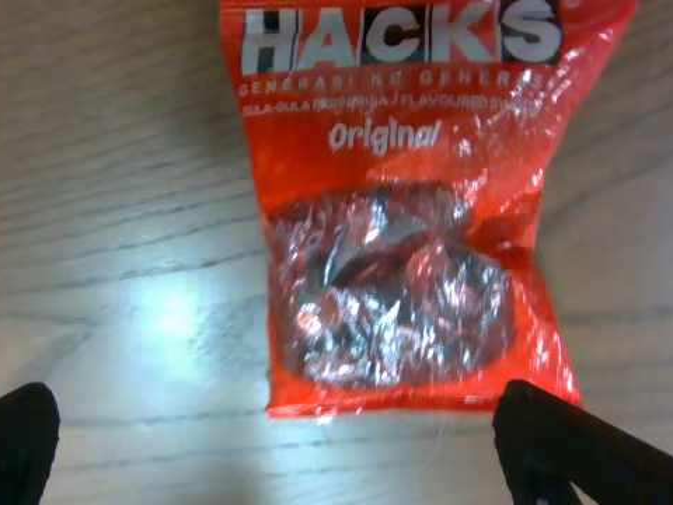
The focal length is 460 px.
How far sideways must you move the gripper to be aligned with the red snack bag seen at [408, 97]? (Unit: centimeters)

right 3.7 cm

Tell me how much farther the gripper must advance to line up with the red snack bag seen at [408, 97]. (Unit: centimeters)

approximately 5.9 cm

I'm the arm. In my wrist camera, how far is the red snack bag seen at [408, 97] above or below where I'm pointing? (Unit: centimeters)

up 5.8 cm

